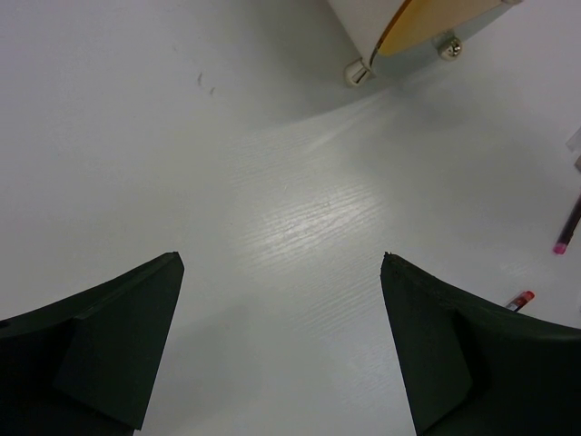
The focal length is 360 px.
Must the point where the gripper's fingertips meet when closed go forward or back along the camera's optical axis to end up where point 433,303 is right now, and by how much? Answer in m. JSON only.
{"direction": "back", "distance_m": 0.054}

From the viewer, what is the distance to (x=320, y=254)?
0.348 m

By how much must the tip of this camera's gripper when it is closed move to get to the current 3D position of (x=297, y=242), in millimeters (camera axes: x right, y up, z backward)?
(10, -5, -195)

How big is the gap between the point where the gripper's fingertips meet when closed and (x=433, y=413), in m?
0.078

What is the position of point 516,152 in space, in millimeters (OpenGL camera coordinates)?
(270, 80, -428)

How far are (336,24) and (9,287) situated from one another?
15.88 inches

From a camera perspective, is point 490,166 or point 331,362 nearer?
point 331,362

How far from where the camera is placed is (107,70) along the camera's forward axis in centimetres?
32.8

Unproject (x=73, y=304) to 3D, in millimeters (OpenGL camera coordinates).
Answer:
(-57, -22, -91)

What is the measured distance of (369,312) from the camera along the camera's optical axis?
0.350 m

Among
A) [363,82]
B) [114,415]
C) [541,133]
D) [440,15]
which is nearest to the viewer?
[114,415]

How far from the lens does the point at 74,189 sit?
305 mm

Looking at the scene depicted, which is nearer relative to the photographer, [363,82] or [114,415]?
[114,415]

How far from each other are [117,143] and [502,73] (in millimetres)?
455

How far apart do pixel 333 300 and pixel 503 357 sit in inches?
11.19

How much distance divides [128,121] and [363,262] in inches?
10.27

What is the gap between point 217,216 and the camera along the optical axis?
13.00 inches

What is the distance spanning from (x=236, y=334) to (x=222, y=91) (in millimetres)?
233

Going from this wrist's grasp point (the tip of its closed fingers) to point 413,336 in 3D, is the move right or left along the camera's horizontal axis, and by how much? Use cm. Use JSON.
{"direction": "right", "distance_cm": 4.4}

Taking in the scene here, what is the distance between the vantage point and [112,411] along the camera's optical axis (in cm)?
9.5

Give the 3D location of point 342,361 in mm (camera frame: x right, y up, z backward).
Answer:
(46, -135, -336)

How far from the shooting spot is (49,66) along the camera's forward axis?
31.6 cm

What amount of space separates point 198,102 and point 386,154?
20.1 centimetres

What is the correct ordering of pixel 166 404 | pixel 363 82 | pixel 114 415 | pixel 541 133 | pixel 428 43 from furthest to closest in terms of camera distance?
pixel 541 133, pixel 363 82, pixel 428 43, pixel 166 404, pixel 114 415

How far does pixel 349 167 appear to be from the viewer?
0.370 m

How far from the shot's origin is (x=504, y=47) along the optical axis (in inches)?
17.77

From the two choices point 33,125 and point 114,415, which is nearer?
point 114,415
